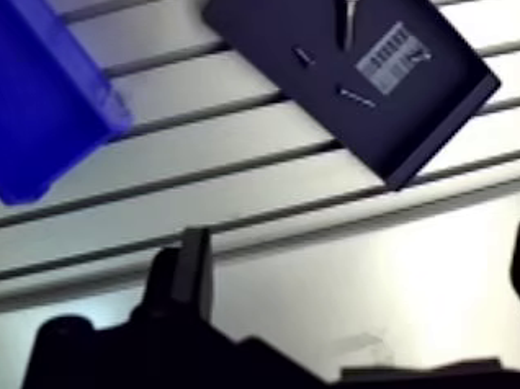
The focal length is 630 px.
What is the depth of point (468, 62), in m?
0.482
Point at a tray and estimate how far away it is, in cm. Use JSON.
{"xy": [424, 123], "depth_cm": 50.1}
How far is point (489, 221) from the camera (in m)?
0.541
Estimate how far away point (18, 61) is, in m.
0.458
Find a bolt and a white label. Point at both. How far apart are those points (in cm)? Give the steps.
Bolt: pixel (350, 13), depth ≈ 45.2 cm
White label: pixel (390, 58), depth ≈ 47.9 cm
Gap across the image ≈ 4.5 cm
Depth gap = 47.9 − 45.2 = 2.7 cm
Straight-line distance = √(gap across the image² + depth gap²) = √(4.5² + 2.7²) = 5.2 cm
